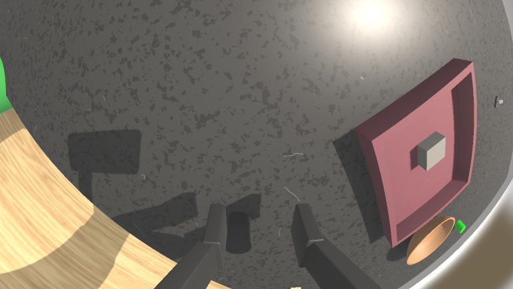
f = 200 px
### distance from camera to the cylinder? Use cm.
15 centimetres.

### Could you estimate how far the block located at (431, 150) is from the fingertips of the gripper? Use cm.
17 centimetres.

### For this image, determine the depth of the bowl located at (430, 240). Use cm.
22 centimetres.

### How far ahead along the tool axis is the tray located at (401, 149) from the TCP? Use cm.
3 centimetres.

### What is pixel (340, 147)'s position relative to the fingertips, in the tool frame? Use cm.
Right 7 centimetres, up 4 centimetres, forward 4 centimetres.

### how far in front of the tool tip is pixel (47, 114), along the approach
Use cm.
3 centimetres.

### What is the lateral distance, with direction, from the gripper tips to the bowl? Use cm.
Right 31 centimetres.

